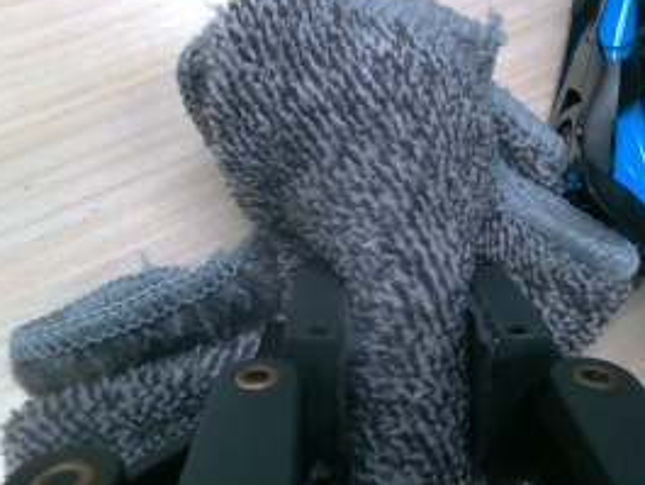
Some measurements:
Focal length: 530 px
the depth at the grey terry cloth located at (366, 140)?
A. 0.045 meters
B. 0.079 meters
B
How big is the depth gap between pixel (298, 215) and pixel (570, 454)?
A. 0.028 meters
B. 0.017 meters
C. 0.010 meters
A
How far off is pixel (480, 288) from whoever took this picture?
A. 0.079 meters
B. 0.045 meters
A
